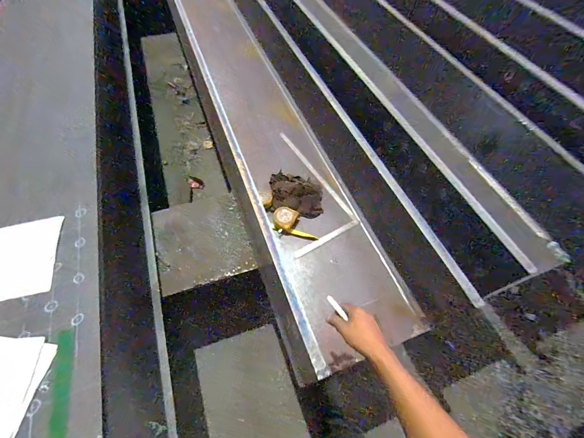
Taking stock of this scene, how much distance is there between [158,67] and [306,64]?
1.39 meters

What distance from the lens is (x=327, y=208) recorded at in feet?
3.19

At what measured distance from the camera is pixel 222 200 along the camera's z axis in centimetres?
122.5

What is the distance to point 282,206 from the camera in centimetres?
92.8

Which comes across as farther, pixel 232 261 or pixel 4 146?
pixel 232 261

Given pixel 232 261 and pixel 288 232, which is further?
pixel 232 261

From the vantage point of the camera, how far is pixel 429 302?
730 mm

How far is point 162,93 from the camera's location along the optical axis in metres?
2.01

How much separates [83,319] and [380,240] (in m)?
0.81

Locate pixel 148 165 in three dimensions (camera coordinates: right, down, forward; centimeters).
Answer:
(-94.6, -34.9, 185.7)

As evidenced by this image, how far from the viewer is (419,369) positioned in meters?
0.70

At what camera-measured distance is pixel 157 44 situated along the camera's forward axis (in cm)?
190.8

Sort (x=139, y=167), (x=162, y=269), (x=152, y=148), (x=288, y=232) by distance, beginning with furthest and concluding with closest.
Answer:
(x=152, y=148), (x=139, y=167), (x=162, y=269), (x=288, y=232)

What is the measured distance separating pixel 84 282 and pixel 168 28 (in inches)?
74.63

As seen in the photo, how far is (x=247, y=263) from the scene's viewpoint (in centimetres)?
110.2

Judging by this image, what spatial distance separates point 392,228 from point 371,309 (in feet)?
0.83

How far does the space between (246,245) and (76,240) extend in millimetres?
556

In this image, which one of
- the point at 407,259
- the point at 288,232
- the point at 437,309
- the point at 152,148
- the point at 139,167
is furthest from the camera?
the point at 152,148

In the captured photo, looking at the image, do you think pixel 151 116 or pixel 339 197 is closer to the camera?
pixel 339 197

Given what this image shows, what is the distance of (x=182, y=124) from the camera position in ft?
6.61

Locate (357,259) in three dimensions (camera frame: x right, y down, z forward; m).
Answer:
(0.205, 0.126, 0.874)

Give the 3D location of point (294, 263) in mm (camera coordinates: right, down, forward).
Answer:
(7, 144, 898)

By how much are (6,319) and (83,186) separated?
459mm
